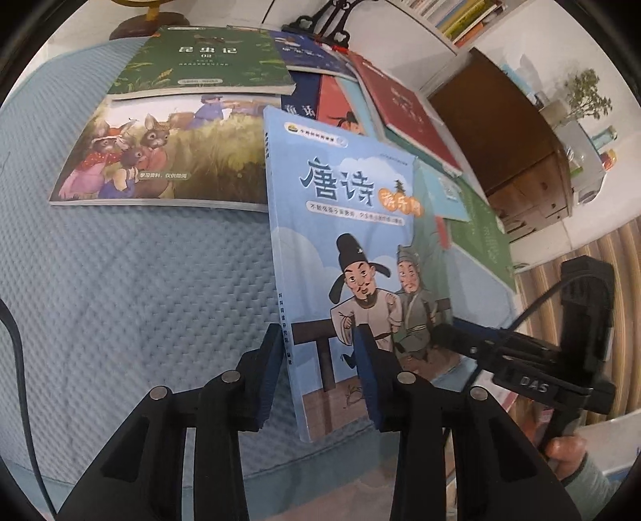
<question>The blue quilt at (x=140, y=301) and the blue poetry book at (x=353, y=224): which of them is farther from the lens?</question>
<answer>The blue poetry book</answer>
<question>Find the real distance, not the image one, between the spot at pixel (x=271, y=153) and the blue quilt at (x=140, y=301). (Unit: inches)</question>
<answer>4.4 inches</answer>
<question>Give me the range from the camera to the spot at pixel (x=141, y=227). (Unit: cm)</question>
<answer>11.3 centimeters</answer>
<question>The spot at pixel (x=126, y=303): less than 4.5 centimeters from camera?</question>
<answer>No</answer>
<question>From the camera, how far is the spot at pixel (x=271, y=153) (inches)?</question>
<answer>5.3 inches</answer>
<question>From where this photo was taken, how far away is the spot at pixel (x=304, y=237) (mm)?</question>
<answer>132 millimeters</answer>
